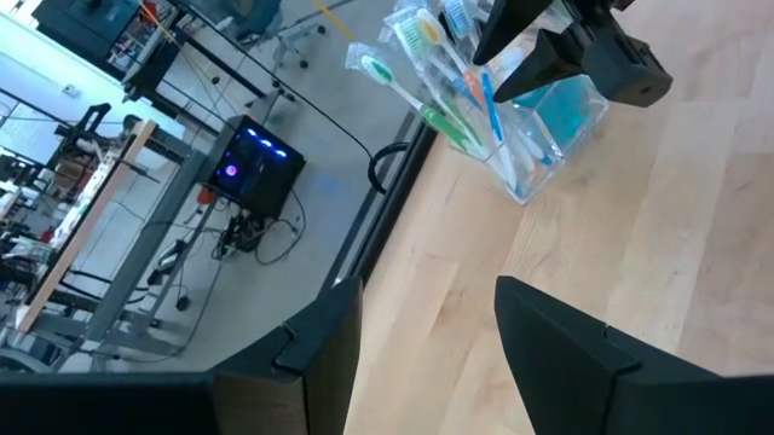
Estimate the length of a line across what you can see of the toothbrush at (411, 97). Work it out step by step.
Actual span ≈ 12.3 cm
Edges: (361, 57), (470, 145)
Span in the image = √((470 - 361)² + (145 - 57)²) = 140 px
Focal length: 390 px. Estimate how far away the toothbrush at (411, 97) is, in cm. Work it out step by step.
Depth = focal length × actual span / span in the image = 390 × 12.3 / 140 = 34.3 cm
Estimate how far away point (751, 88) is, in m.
0.298
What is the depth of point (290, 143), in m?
2.872
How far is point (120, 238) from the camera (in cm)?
268.0
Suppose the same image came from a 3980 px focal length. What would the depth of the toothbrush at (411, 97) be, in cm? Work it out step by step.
Depth = focal length × actual span / span in the image = 3980 × 12.3 / 140 = 349.7 cm
